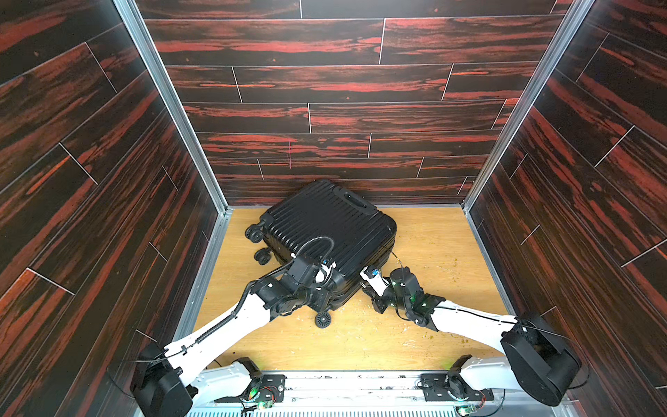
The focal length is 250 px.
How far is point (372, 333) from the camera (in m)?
0.86
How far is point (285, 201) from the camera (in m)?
0.95
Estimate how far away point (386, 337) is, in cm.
85.2
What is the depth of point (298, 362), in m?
0.81
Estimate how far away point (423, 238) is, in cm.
111.4
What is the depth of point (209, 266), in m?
1.05
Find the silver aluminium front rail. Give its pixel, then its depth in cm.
(310, 394), 74.6 cm
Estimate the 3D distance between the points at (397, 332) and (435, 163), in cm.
68.9
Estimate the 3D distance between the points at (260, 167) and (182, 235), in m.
0.40
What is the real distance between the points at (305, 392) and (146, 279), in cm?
58.0
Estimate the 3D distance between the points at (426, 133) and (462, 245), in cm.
49.0
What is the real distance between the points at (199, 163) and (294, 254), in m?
0.70
